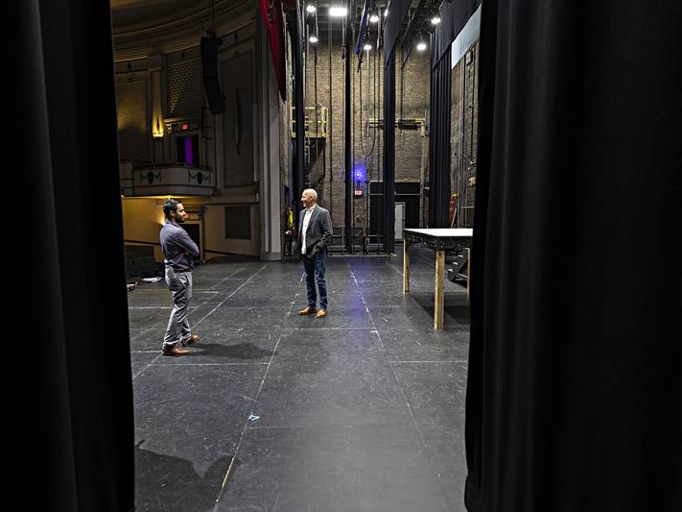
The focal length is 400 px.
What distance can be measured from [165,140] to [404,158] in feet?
35.3

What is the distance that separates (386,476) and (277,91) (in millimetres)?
13189

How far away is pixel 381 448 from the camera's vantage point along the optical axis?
2.51m

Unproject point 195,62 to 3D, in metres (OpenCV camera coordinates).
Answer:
(-5.72, -7.56, 15.64)

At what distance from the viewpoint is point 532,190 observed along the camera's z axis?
3.68 ft

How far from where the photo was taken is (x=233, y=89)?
14.7m

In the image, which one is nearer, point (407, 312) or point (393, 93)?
point (407, 312)

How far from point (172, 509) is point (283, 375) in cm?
175

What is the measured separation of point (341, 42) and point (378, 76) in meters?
2.32

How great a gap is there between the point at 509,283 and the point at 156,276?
10629mm

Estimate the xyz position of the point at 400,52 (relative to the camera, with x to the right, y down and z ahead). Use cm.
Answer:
(266, -915, 1827)

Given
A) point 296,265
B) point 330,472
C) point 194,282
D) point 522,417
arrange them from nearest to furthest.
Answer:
point 522,417 → point 330,472 → point 194,282 → point 296,265

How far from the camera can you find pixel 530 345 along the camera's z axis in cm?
112

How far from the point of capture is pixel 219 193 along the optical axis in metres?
15.8

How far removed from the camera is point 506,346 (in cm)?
126

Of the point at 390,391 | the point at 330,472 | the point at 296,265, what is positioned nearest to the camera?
the point at 330,472

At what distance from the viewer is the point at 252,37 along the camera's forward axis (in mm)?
13807

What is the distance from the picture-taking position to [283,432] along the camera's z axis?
268cm

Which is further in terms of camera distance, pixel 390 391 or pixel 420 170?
pixel 420 170

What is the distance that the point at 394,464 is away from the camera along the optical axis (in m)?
2.35

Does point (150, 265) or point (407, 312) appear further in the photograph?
point (150, 265)

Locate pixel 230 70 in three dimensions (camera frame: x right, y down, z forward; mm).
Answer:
(-4053, -6796, 14686)

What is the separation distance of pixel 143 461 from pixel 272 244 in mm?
11153
